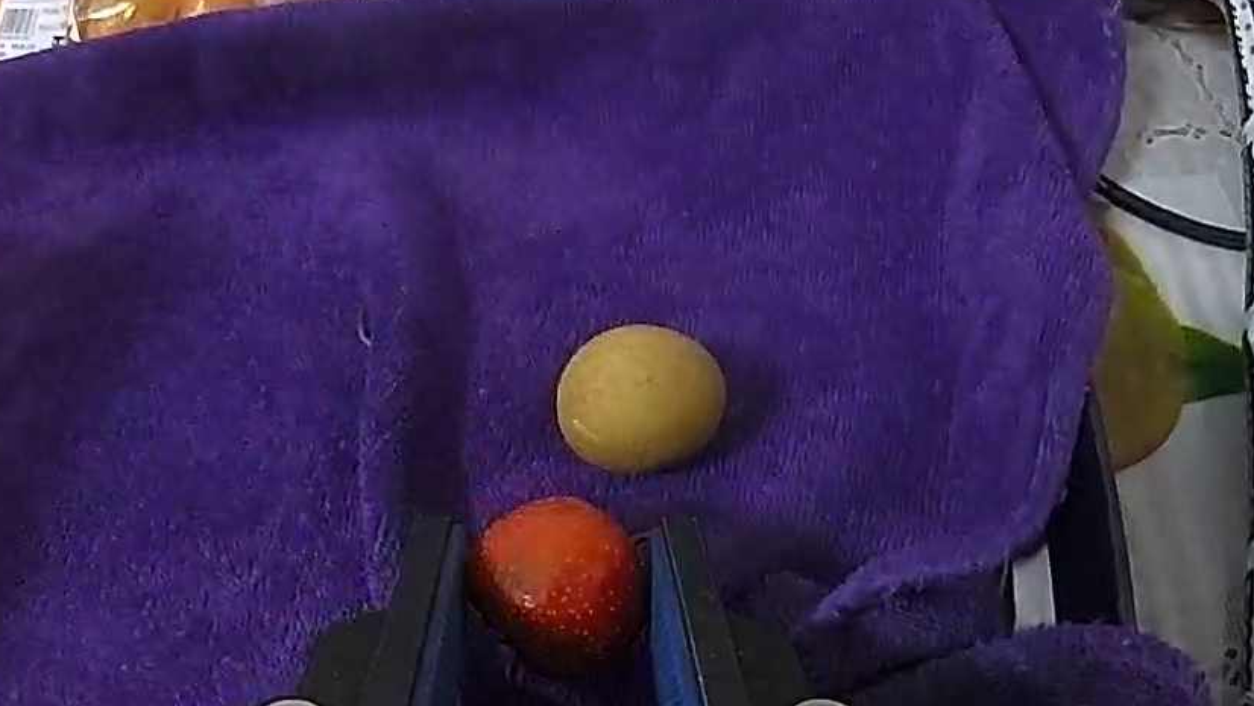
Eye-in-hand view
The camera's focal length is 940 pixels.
Input: Viewing this photo on a small screen that starts at the top and scrolls down, which of the yellow fruit at (x=638, y=400) or the small red fruit at (x=554, y=585) comes into view last?
Output: The small red fruit.
Input: With y pointing up, when moving the mouse from the small red fruit at (x=554, y=585) to the yellow fruit at (x=638, y=400), is the vertical offset negative or positive?
Output: Positive.
